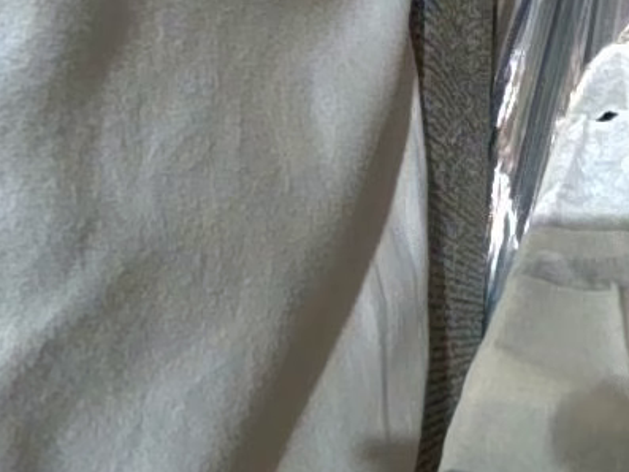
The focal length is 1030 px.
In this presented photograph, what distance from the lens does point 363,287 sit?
10.57 inches

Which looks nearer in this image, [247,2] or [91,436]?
[91,436]

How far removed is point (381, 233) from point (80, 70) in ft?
0.467

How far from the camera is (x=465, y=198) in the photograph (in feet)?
1.411

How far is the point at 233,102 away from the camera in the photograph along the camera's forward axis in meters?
0.197

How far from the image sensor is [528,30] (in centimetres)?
61.6

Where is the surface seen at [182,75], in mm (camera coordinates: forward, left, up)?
(179, 21, 27)

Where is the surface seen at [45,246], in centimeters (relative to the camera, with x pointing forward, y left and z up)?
(14.3, 3.3, -0.1)

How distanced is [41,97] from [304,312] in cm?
8.5

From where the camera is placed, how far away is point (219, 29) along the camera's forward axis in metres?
0.196

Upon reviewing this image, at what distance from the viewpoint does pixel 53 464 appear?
0.145 metres

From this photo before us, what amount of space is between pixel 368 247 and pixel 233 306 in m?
0.089

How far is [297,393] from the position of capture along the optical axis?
0.212 m

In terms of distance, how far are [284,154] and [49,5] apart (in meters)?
0.077

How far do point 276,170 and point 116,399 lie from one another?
0.066m

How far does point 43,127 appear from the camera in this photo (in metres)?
0.142

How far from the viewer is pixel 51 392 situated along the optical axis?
144mm

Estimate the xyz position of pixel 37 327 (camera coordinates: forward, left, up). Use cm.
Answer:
(14.2, 3.3, -1.1)

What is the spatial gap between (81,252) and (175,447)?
0.037 m
